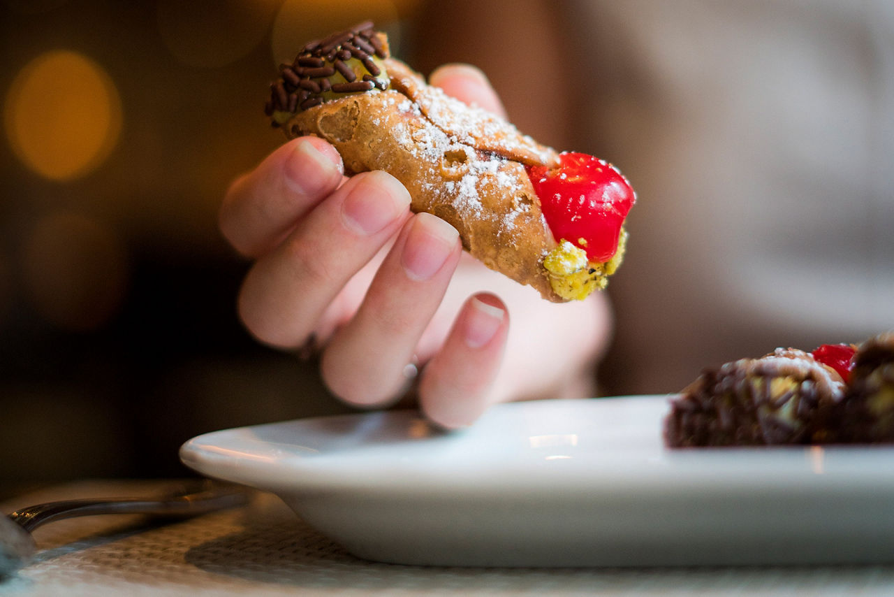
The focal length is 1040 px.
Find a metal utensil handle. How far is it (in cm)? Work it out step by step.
Position in the image: (133, 506)
Endpoints: (9, 516), (246, 497)
Span in pixels = √((246 - 9)² + (516 - 497)²) = 238 px
True span ≈ 5.0 cm
Distance = focal length · true span / span in pixels = 1040 · 5.0 / 238 = 21.8 cm
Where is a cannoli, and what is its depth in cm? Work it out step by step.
Position in the image: (459, 165)
Endpoints: (281, 66), (619, 261)
Span in pixels = √((619 - 281)² + (261 - 66)²) = 390 px
True span ≈ 8.5 cm
Distance = focal length · true span / span in pixels = 1040 · 8.5 / 390 = 22.7 cm
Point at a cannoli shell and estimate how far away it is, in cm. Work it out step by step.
Position in the image: (447, 166)
Endpoints: (345, 96), (554, 245)
Span in pixels = √((554 - 345)² + (245 - 96)²) = 257 px
True span ≈ 5.6 cm
Distance = focal length · true span / span in pixels = 1040 · 5.6 / 257 = 22.7 cm
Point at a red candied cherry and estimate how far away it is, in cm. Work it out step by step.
Position in the image: (584, 203)
Endpoints: (557, 168), (617, 249)
Span in pixels = √((617 - 557)² + (249 - 168)²) = 101 px
True span ≈ 2.2 cm
Distance = focal length · true span / span in pixels = 1040 · 2.2 / 101 = 22.7 cm
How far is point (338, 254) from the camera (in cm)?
22.8
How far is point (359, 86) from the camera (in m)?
0.226
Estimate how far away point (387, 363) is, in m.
0.246
